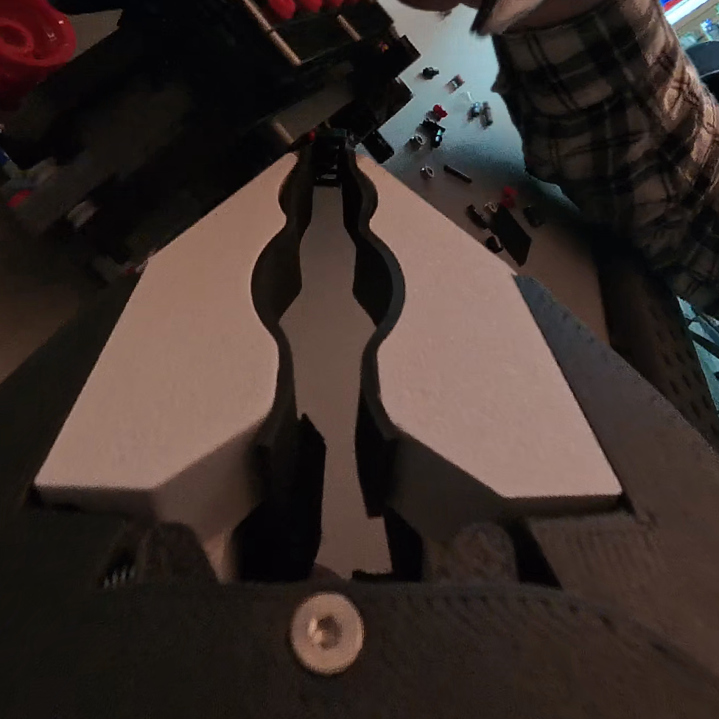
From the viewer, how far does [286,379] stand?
0.08m

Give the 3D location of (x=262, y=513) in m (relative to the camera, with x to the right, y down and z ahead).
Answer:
(-0.026, 0.038, 0.170)

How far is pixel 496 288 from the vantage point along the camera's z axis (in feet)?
0.31

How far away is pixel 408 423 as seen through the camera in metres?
0.07

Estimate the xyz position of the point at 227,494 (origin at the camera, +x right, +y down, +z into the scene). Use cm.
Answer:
(-1.6, 1.5, 7.4)

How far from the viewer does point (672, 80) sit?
31.3 cm

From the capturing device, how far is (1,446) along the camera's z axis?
0.07m

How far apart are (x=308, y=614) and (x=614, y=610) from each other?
1.10 inches

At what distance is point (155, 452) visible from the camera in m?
0.07

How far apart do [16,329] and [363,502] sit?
113mm

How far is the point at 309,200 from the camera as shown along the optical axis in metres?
0.12

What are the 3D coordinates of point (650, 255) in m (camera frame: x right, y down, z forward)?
(0.210, -0.080, 0.436)

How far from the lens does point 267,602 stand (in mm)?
57

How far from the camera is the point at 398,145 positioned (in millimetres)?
305
